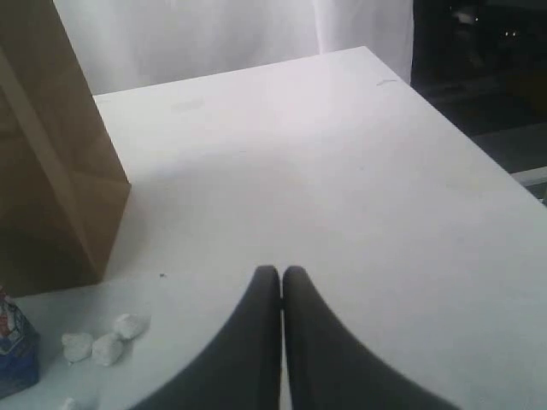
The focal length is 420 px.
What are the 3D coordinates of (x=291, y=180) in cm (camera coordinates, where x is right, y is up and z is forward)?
(2.1, 0.7, 43.8)

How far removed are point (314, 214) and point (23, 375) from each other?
10.01 inches

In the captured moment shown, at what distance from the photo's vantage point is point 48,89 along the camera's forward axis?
314 millimetres

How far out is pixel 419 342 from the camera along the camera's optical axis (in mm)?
277

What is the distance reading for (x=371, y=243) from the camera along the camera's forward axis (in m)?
0.35

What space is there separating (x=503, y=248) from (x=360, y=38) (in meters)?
0.53

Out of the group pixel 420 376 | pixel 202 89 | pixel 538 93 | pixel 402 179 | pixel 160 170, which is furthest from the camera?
pixel 538 93

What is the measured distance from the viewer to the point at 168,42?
29.11 inches

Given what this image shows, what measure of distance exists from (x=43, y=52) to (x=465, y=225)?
0.36 meters

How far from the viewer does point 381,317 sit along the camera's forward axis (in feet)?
0.97

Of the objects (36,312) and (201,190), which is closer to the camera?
(36,312)

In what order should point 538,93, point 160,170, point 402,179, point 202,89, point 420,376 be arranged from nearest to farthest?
point 420,376 → point 402,179 → point 160,170 → point 202,89 → point 538,93

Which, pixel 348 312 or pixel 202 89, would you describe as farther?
pixel 202 89

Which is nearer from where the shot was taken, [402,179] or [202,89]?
[402,179]

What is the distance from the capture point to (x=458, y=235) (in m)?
0.35

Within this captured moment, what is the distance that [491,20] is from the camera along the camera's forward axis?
1.80 meters

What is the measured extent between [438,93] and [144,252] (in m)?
1.80

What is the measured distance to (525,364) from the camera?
257 mm

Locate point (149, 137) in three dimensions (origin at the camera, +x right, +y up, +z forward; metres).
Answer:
(-0.161, 0.066, 0.556)

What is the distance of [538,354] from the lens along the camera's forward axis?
0.857 ft

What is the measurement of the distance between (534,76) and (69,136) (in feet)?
6.83

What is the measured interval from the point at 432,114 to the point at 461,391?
13.47 inches

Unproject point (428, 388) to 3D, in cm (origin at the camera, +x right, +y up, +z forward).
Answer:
(9.3, -12.0, 25.3)
